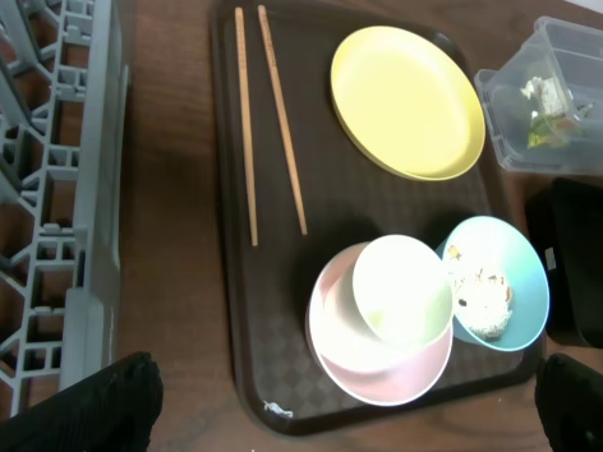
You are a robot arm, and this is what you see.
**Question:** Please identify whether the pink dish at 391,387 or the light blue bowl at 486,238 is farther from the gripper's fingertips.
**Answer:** The light blue bowl.

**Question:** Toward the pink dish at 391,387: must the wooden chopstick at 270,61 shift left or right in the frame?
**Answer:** Right.

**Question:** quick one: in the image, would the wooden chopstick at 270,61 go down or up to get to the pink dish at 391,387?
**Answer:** Down.

